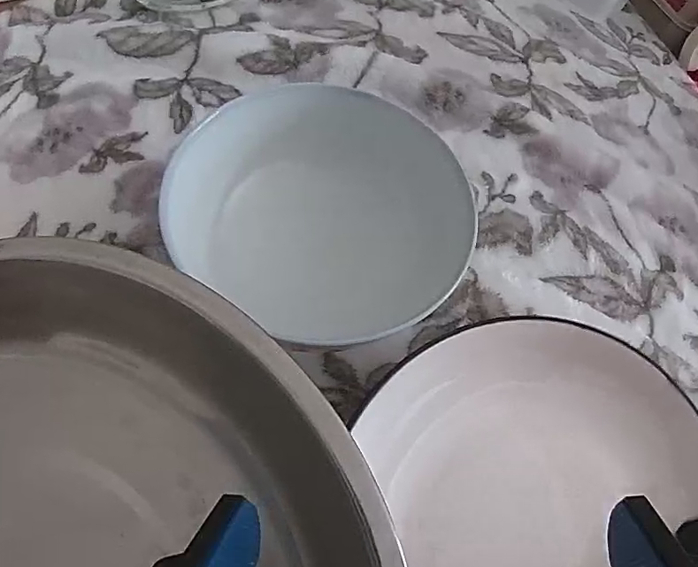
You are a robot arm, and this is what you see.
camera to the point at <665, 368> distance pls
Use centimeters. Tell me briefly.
Somewhere near 24.2 cm.
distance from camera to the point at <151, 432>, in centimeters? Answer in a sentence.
I'd say 16.7 cm.
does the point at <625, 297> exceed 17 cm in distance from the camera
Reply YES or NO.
YES
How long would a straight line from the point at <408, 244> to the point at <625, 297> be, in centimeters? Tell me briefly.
Around 13.1 cm, point to point.
